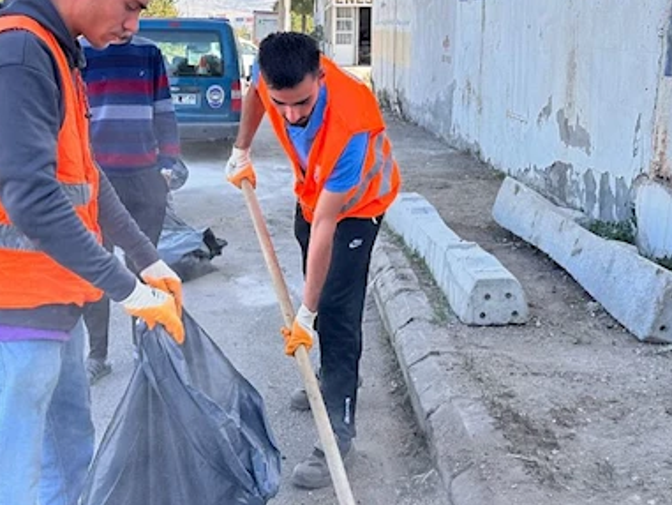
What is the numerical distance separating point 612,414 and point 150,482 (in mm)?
2028

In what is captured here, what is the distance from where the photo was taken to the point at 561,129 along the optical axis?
23.4 ft

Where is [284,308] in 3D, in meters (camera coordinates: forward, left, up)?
(3.13, 0.19, -0.20)

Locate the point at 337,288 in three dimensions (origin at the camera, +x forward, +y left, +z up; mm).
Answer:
(3285, -5, -133)

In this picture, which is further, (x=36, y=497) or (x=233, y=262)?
(x=233, y=262)

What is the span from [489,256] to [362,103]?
2.10 metres

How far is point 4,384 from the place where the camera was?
201 cm

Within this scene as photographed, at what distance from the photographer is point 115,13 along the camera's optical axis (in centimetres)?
199

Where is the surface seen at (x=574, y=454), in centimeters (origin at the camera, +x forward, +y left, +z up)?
(320, -85, -72)

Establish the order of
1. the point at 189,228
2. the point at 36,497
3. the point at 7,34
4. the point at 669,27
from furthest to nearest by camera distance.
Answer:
1. the point at 189,228
2. the point at 669,27
3. the point at 36,497
4. the point at 7,34

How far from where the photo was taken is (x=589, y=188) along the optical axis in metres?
6.53

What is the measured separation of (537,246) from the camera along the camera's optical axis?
590 cm

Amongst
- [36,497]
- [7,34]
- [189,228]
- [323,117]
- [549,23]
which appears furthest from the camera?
[549,23]

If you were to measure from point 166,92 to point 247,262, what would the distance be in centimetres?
219

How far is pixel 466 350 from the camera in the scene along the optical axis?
13.7 feet

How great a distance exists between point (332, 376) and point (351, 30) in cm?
3695

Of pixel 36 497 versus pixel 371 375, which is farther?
pixel 371 375

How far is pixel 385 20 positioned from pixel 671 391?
1791cm

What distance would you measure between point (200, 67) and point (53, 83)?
28.8ft

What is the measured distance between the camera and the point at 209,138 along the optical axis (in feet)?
34.5

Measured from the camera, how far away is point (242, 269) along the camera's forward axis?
6244mm

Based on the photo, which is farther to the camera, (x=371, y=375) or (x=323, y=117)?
(x=371, y=375)

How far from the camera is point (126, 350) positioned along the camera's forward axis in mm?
4683
